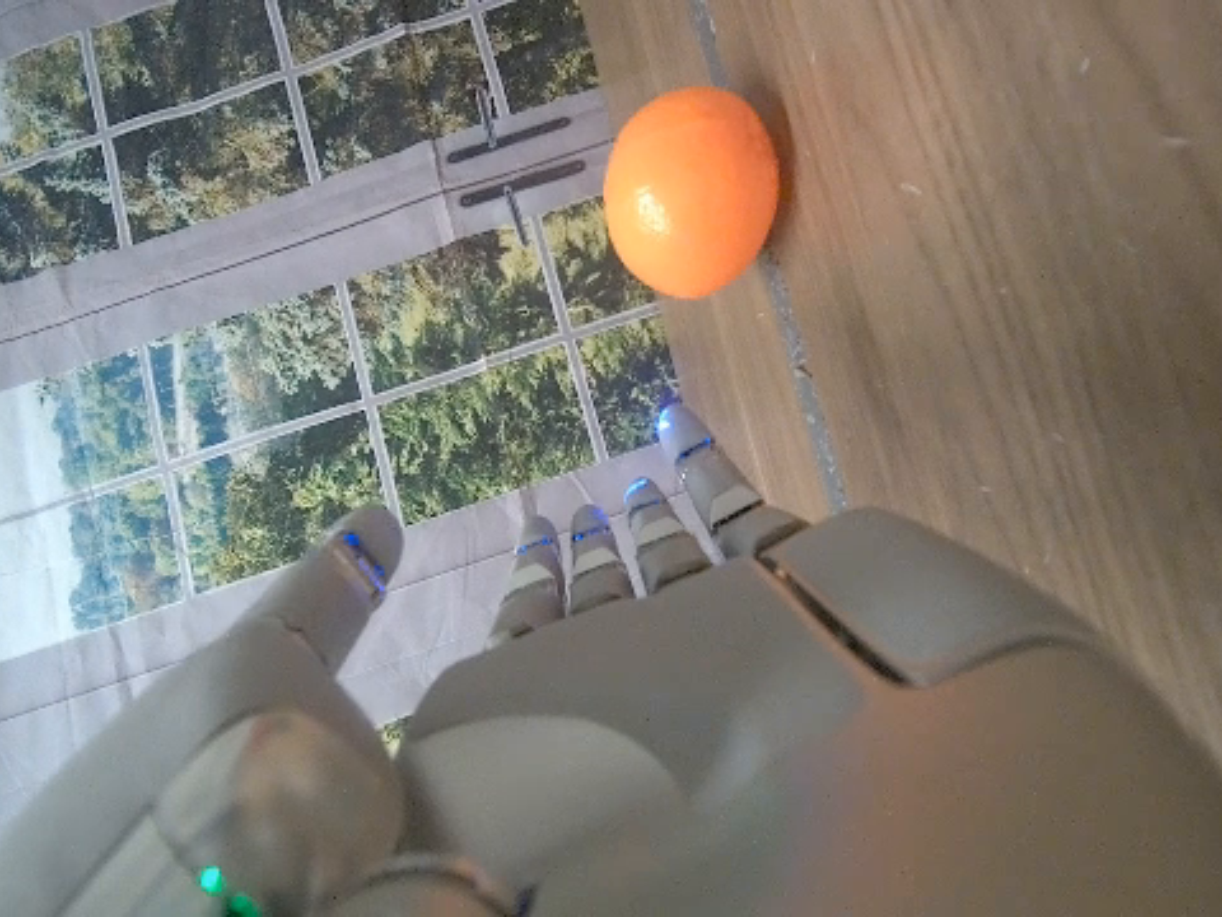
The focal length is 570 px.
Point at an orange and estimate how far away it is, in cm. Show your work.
Pixel: (693, 189)
Edge pixels: (604, 193), (780, 193)
Span in the image = 780 − 604 = 176 px
Real span ≈ 7.0 cm
Distance = focal length × real span ÷ span in the image = 570 × 7.0 ÷ 176 = 22.7 cm
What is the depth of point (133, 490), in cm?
52.5
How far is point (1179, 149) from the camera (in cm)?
9.7
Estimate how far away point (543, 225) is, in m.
0.547
